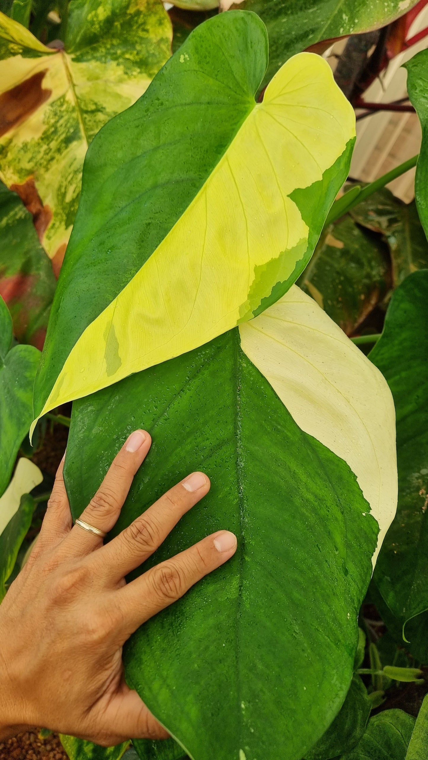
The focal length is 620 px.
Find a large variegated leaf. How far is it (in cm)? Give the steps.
Pixel: (196, 209)
Endpoints: (38, 413), (302, 54)
Size in pixels = sqrt((302 - 38)^2 + (413 - 54)^2) = 446 px
Physical size: about 24.0 cm
Depth = focal length * physical size / size in pixels = 620 * 24.0 / 446 = 33.4 cm
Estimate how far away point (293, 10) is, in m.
0.439
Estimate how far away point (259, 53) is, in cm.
34.0
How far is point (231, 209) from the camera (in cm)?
33.3
